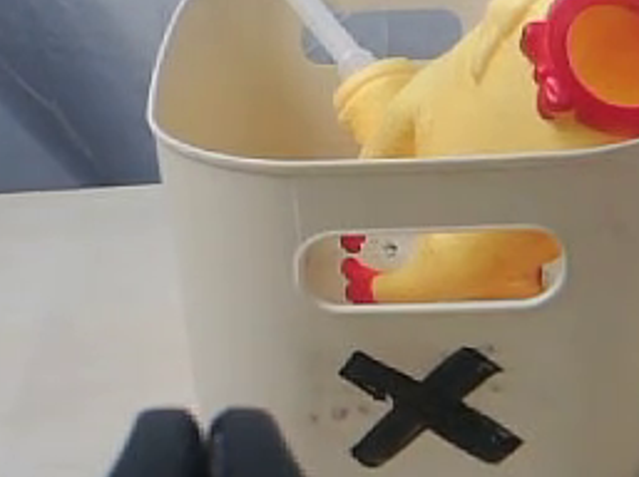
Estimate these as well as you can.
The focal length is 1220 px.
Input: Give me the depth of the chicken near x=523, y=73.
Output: Roughly 41.7 centimeters from the viewpoint.
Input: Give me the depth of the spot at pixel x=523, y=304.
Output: Roughly 39.8 centimeters from the viewpoint.
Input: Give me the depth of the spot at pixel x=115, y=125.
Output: Roughly 92.6 centimeters from the viewpoint.
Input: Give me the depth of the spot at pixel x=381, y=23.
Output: Roughly 81.8 centimeters from the viewpoint.
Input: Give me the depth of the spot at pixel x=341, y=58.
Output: Roughly 52.2 centimeters from the viewpoint.
